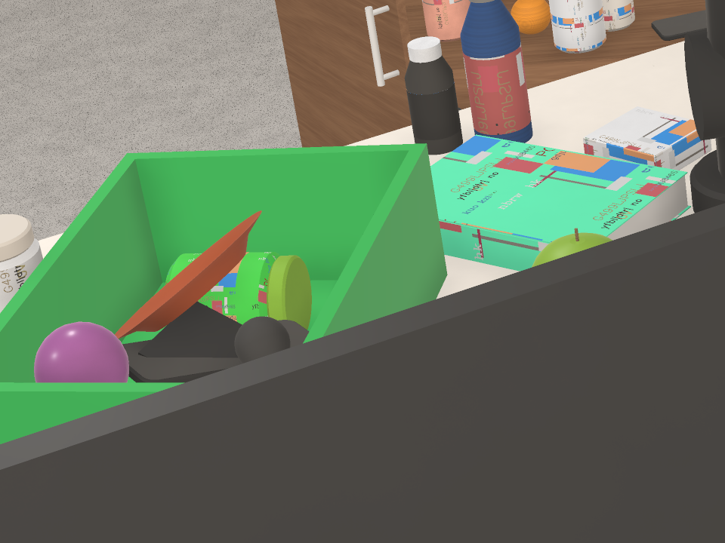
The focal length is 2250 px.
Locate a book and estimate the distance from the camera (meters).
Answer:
[544,199], 1.872 meters

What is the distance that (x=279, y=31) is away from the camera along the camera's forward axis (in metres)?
4.485

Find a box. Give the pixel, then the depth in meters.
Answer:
(648, 139), 1.958 meters

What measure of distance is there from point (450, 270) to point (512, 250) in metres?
0.058

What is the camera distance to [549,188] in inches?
74.38

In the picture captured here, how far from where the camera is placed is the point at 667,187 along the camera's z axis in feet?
6.089

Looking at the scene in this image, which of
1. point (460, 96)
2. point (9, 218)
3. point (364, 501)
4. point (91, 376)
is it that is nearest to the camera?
point (364, 501)

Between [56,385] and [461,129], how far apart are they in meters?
0.652

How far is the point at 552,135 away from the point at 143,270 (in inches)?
16.62

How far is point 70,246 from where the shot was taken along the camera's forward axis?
1.737 metres

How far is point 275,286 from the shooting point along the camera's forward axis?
68.39 inches

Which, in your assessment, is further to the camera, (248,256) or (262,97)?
(262,97)

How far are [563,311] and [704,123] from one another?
33.25 inches

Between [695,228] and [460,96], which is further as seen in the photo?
[460,96]

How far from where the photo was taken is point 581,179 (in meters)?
1.895

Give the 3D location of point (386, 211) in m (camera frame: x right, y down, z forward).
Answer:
(0.018, -0.045, 1.697)

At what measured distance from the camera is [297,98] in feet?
11.977

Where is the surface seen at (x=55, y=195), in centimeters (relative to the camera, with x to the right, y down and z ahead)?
(-53.9, -13.3, 394.0)

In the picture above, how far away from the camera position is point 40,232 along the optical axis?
3.813 metres
